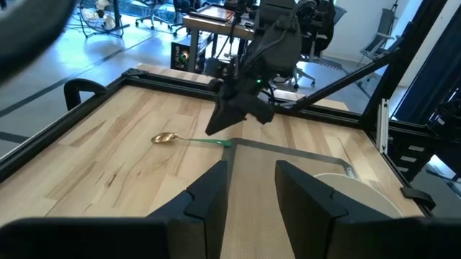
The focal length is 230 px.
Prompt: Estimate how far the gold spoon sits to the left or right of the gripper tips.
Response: 15.7 cm left.

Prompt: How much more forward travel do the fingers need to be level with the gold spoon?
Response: 38.1 cm.

